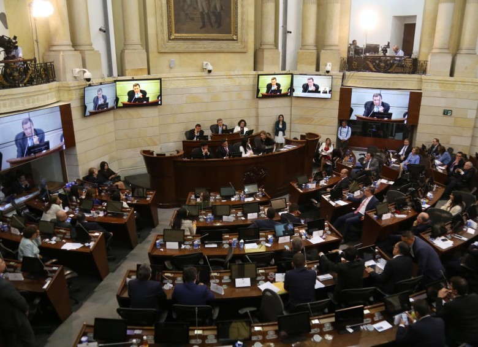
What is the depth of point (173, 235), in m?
7.488
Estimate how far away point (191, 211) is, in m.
8.805
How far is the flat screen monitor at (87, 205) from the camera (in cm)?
916.4
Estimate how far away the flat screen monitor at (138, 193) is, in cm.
1022.7
